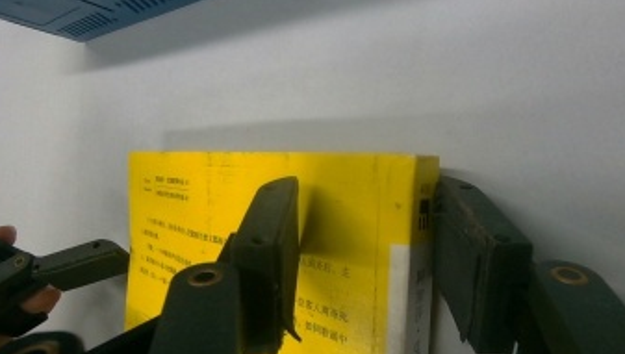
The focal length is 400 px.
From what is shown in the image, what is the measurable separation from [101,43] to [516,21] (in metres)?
0.25

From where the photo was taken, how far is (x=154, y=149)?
8.28 inches

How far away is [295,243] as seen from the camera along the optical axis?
91 mm

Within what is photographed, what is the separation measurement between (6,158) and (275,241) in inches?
16.74

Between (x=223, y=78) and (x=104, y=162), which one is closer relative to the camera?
(x=223, y=78)

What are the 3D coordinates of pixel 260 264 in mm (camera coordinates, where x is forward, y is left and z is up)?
(68, 9, -15)

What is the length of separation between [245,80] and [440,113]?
0.280 feet

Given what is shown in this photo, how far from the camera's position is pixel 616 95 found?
0.08 meters

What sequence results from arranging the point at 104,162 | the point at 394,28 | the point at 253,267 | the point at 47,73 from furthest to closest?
the point at 47,73
the point at 104,162
the point at 394,28
the point at 253,267

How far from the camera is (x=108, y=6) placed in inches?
8.05

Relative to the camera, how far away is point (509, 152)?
0.319 ft

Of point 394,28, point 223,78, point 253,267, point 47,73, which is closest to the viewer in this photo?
point 253,267

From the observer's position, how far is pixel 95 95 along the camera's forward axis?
0.856 feet

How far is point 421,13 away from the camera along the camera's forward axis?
0.374 feet

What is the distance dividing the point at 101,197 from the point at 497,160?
9.16 inches

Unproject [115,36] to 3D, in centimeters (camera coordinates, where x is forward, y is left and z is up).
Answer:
(24.4, 11.7, 8.4)

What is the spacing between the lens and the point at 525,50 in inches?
3.76

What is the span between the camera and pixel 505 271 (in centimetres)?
6.5

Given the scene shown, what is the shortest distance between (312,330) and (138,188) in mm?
116

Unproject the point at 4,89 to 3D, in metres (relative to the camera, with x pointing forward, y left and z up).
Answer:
(0.401, 0.298, 0.084)

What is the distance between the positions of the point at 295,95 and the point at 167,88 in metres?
0.09

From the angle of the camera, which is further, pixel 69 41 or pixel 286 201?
pixel 69 41

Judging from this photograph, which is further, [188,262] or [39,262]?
[39,262]
